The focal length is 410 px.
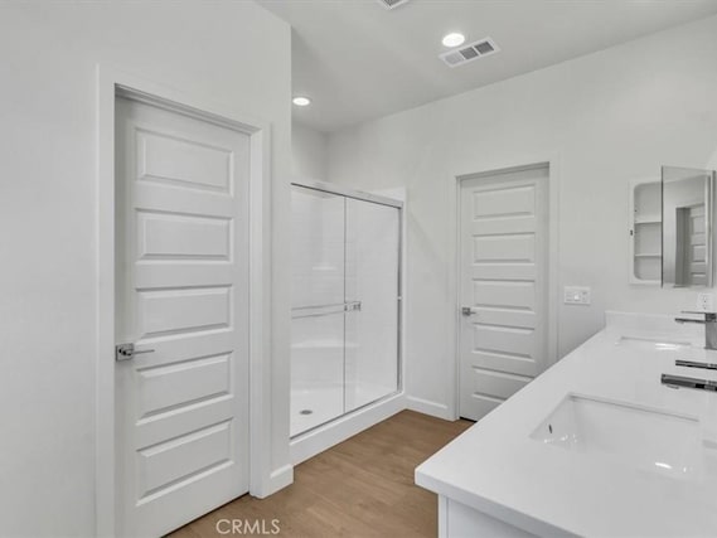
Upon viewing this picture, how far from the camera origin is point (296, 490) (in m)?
2.31

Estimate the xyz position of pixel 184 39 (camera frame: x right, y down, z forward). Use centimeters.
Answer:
(-82, -108, 192)

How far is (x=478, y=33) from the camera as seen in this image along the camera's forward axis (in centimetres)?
253

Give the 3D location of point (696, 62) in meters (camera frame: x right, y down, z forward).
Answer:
(1.98, -1.21, 2.42)

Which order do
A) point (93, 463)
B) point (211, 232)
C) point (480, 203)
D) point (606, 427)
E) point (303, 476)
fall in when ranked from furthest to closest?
1. point (480, 203)
2. point (303, 476)
3. point (211, 232)
4. point (93, 463)
5. point (606, 427)

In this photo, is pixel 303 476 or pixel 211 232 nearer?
pixel 211 232

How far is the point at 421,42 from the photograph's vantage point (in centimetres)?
262

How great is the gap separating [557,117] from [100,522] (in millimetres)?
3484

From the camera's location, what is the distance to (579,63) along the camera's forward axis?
2.83 metres

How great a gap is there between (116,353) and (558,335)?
2.73 meters

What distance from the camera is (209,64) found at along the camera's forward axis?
2.02 meters

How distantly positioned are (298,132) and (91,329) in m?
2.94

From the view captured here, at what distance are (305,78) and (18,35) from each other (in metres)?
1.98

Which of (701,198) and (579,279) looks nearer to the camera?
(701,198)

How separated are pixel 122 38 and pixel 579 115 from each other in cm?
275

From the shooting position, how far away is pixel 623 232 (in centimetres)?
265

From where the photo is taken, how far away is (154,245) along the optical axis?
1882mm

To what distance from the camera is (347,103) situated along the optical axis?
359cm

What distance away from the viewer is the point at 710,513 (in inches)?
27.6

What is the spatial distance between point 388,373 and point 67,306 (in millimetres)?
2705

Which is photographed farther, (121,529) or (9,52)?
(121,529)

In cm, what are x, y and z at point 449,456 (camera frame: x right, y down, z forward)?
(20, 41, 90)

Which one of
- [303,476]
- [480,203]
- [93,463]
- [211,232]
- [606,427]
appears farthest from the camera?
[480,203]
